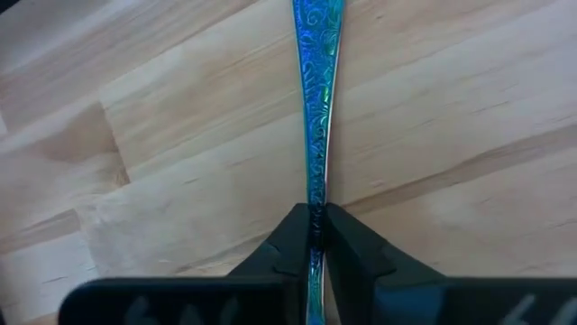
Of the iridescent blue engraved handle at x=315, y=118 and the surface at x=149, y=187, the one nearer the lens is the iridescent blue engraved handle at x=315, y=118.
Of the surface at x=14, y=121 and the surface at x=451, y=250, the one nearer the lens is the surface at x=451, y=250.
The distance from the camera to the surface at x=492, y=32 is 8.1 centimeters.
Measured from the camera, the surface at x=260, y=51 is 9.8 centimeters away.
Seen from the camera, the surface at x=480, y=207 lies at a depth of 8.7 centimeters.
